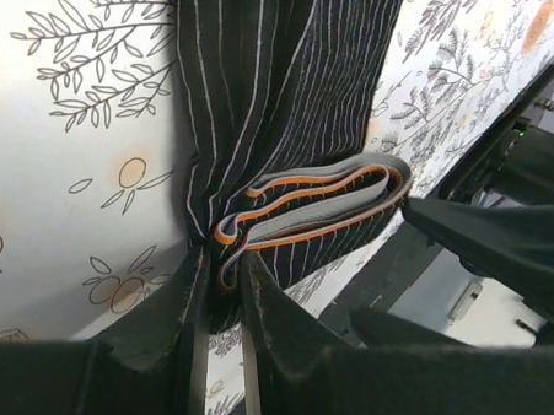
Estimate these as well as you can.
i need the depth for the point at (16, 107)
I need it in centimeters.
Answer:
8.7 centimeters
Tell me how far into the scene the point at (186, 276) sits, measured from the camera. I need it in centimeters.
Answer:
11.4 centimeters
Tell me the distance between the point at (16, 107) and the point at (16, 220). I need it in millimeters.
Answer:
26 millimeters
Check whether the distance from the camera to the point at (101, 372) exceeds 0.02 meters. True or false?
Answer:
true
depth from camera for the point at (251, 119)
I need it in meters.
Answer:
0.130 meters
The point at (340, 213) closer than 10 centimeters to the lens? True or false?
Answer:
false
